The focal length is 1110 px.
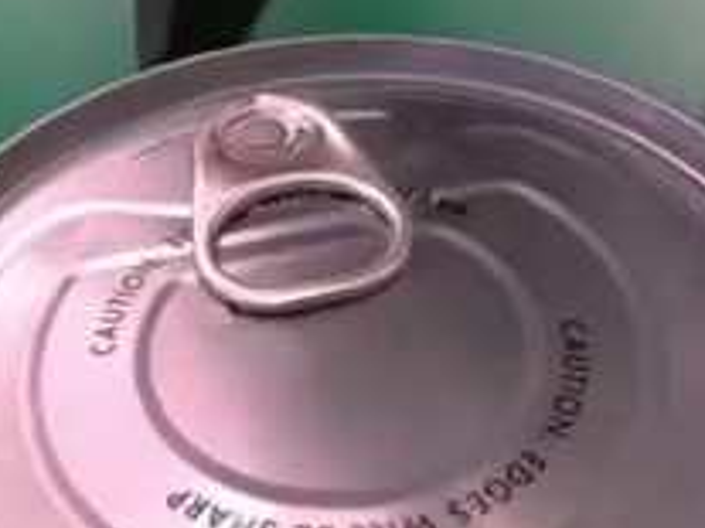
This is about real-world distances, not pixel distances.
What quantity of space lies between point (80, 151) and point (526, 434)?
2.03 inches

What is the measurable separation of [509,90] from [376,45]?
0.048ft

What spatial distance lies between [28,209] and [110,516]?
0.034 meters

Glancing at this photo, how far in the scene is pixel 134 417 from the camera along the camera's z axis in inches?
3.42

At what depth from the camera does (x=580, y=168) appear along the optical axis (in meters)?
0.104

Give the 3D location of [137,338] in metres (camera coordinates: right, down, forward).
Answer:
(-0.018, 0.006, 0.092)

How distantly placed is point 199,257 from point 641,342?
0.122ft

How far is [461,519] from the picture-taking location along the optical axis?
0.081 metres

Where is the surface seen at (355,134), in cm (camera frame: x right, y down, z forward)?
(0.0, -1.2, 10.7)

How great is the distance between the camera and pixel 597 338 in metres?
0.091

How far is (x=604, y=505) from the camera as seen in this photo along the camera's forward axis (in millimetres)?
81

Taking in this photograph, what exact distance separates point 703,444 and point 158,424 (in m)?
0.042

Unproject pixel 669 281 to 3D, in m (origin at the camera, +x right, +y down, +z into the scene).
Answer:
(0.026, 0.002, 0.094)

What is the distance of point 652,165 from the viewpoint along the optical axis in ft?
0.338

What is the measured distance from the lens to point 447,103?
0.359 feet

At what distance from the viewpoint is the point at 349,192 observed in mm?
99

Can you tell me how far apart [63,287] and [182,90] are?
26mm

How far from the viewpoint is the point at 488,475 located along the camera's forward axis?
3.27 inches
